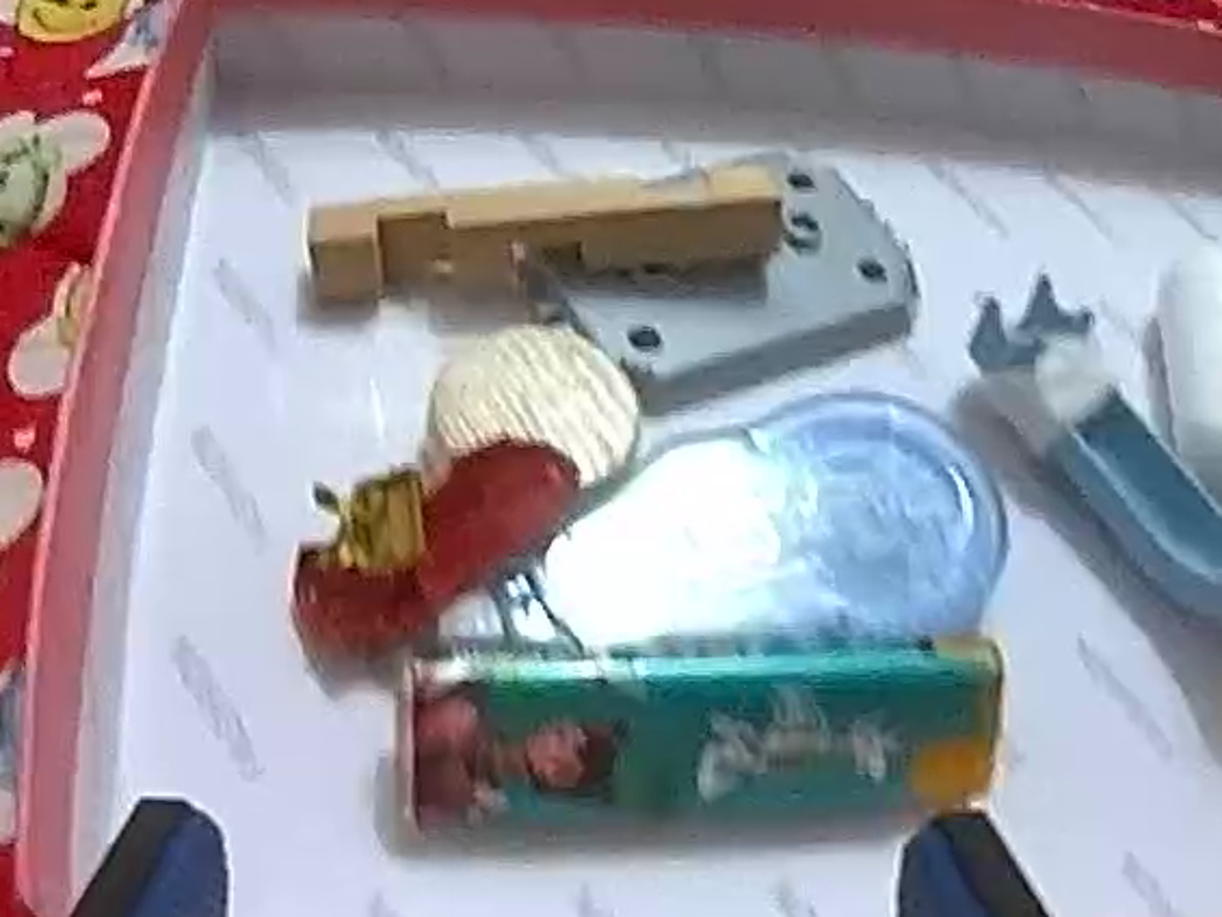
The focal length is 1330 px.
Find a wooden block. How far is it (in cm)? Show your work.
Pixel: (721, 215)
Endpoints: (310, 257), (782, 208)
Apparent span = √((782 - 310)² + (257 - 208)²) = 475 px
Physical span ≈ 7.5 cm
Depth = focal length × physical span / apparent span = 1330 × 7.5 / 475 = 21.0 cm
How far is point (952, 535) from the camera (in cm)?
18.8
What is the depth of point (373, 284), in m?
0.210
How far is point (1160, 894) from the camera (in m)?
0.171
